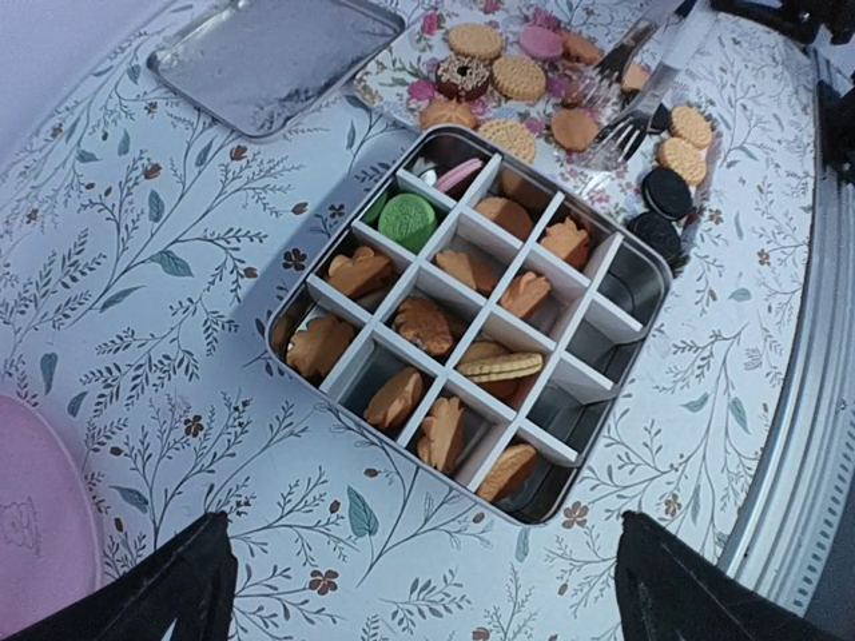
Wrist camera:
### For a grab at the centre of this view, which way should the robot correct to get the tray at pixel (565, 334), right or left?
right

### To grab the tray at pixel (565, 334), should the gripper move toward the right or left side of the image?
right

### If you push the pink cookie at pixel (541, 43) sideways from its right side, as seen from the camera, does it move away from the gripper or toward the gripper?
toward the gripper

